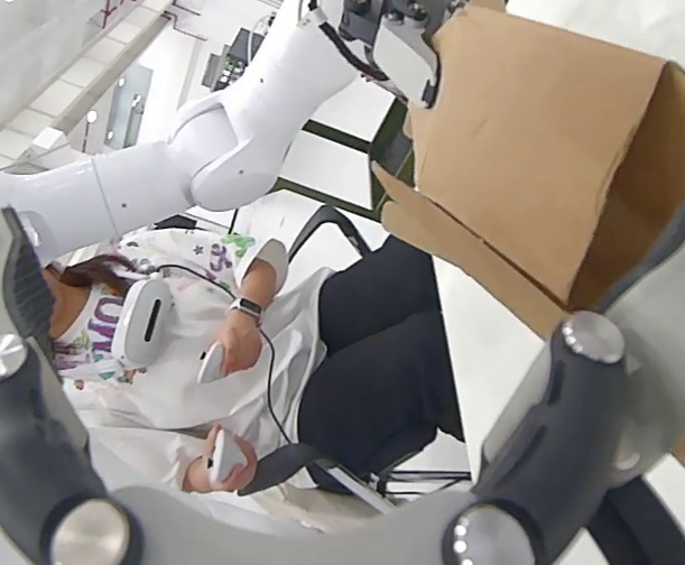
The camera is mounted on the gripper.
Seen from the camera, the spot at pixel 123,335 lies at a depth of 90.7 cm.
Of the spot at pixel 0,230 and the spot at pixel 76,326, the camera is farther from the spot at pixel 76,326.
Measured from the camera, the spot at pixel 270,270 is 101.1 cm away.
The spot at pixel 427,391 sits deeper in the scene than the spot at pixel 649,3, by 48.4 cm.
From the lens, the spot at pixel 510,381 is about 44.5 cm away.
